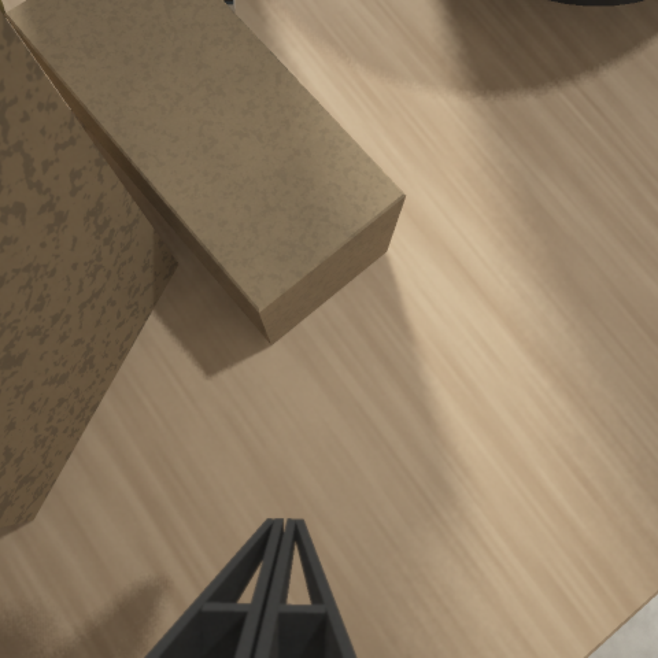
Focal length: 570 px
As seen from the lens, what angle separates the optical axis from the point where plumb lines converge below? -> about 13 deg
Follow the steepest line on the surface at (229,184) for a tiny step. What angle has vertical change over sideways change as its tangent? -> about 0 deg
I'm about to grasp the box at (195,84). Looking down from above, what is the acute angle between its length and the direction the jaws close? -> about 48 deg
